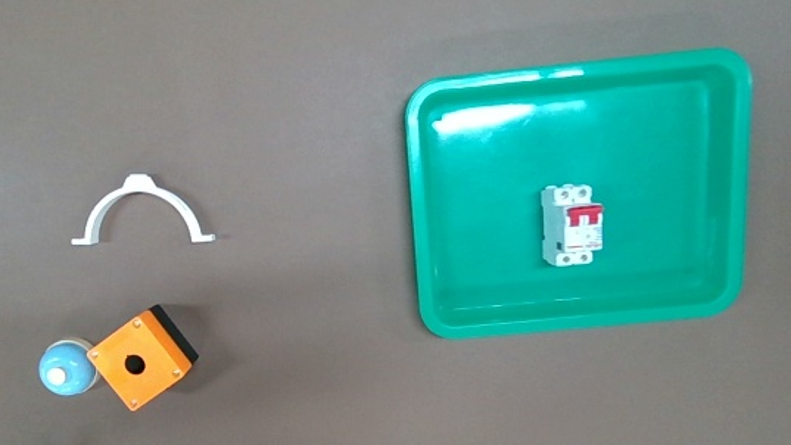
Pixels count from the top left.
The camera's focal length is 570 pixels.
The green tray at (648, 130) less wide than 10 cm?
nope
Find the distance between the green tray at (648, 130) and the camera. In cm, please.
58 cm
